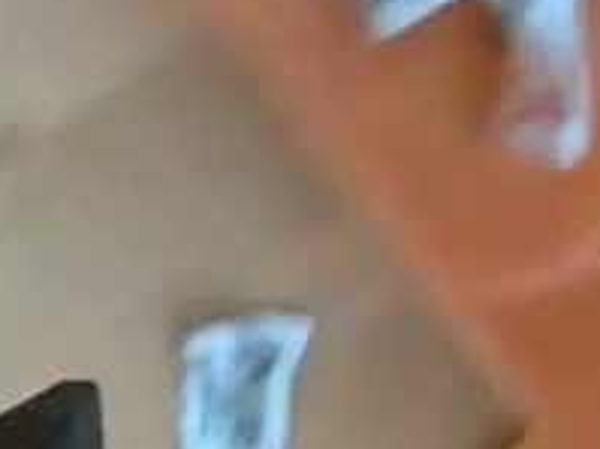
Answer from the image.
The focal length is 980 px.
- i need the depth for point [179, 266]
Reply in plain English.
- From the viewpoint of this photo, point [179, 266] is 7.3 in away.
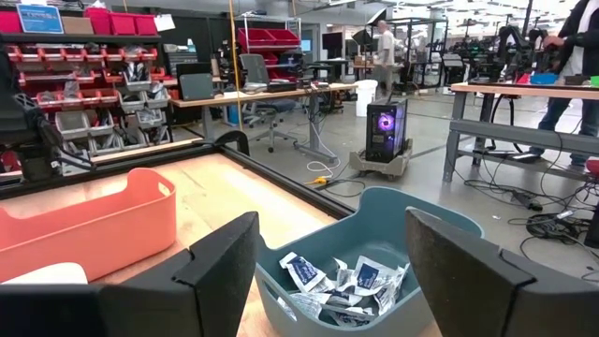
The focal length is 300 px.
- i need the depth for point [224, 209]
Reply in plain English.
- From the viewpoint of this photo, point [224, 209] is 19.9 in away.
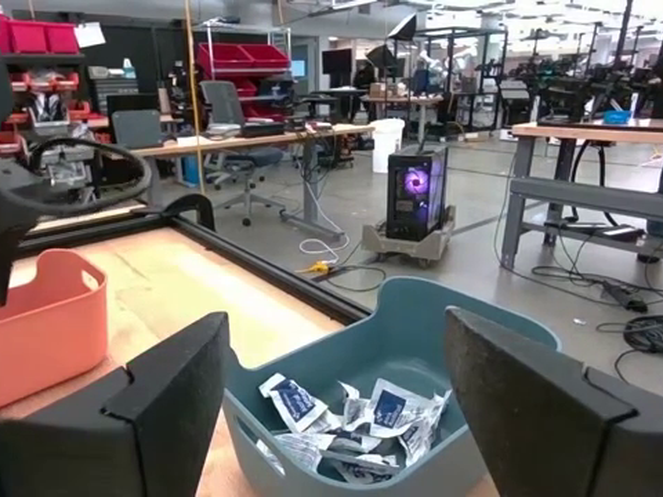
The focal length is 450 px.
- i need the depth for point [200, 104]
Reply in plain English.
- From the viewpoint of this photo, point [200, 104] is 141.1 in away.
